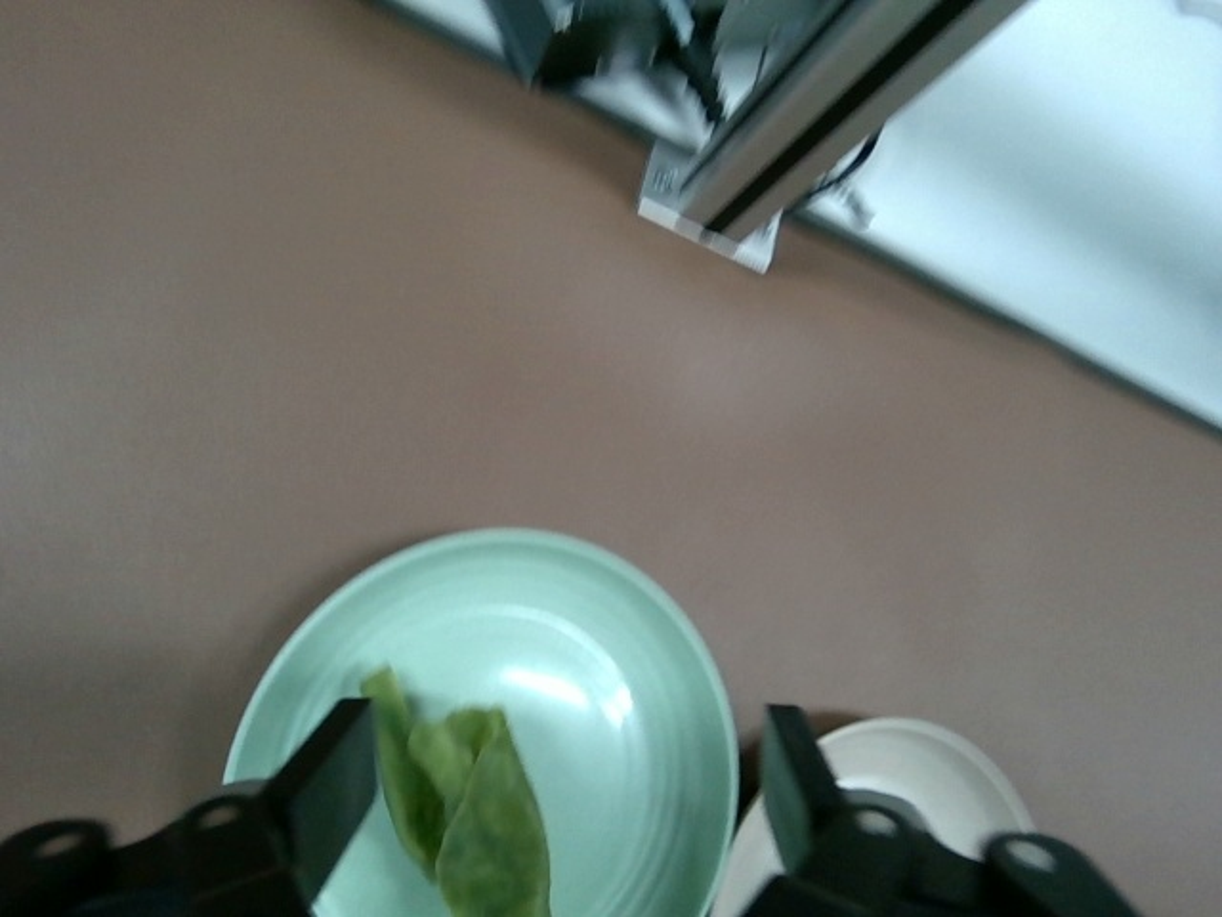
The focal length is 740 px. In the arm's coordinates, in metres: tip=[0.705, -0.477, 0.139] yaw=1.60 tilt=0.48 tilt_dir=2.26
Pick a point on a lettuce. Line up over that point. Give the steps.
Lettuce: at (468, 812)
Spot straight below the gripper: (469, 697)
Error right in the picture ≈ -0.006 m
Error up in the picture ≈ -0.031 m
Picture right, in the arm's axes = (cos(yaw), sin(yaw)) = (cos(1.60), sin(1.60)) = (-0.029, 1.000)
Picture up, in the arm's axes = (-sin(yaw), cos(yaw)) = (-1.000, -0.029)
Move = error right × picture right + error up × picture up = -0.006 × (-0.029, 1.000) + (-0.031) × (-1.000, -0.029) = (0.031, -0.005) m
Goal = tip + move = (0.705, -0.477) + (0.031, -0.005) = (0.736, -0.482) m
Length of the move = √(0.031² + (-0.005)²) = 0.031 m
Lined up before the move (within 0.02 m)? 0.031 ≥ 0.02, so no
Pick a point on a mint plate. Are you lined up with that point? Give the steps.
Mint plate: at (556, 633)
Spot straight below the gripper: (469, 697)
Error right in the picture ≈ 0.034 m
Error up in the picture ≈ 0.022 m
Picture right, in the arm's axes = (cos(yaw), sin(yaw)) = (cos(1.60), sin(1.60)) = (-0.029, 1.000)
Picture up, in the arm's axes = (-sin(yaw), cos(yaw)) = (-1.000, -0.029)
Move = error right × picture right + error up × picture up = 0.034 × (-0.029, 1.000) + 0.022 × (-1.000, -0.029) = (-0.023, 0.033) m
Goal = tip + move = (0.705, -0.477) + (-0.023, 0.033) = (0.682, -0.444) m
Length of the move = √((-0.023)² + 0.033²) = 0.040 m
Lined up (within 0.02 m)? 0.040 ≥ 0.02, so no
